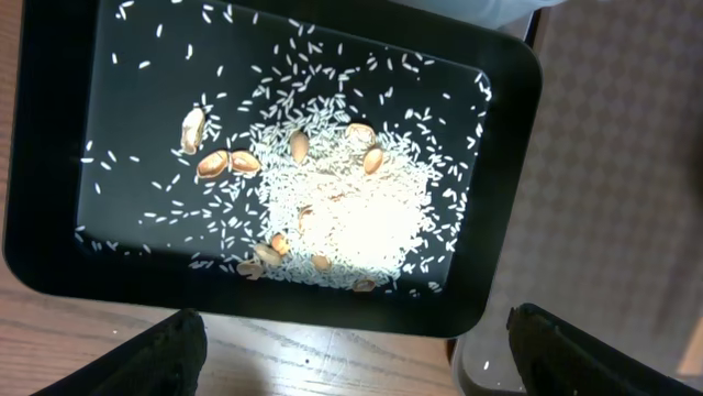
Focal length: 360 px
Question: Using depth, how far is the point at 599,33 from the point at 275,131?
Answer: approximately 238 mm

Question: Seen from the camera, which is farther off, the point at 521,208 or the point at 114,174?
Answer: the point at 521,208

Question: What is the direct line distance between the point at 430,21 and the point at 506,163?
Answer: approximately 99 mm

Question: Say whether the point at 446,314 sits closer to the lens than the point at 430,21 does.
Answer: no

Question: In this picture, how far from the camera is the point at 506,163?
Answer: approximately 228 mm

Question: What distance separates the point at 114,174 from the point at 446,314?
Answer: approximately 233 mm

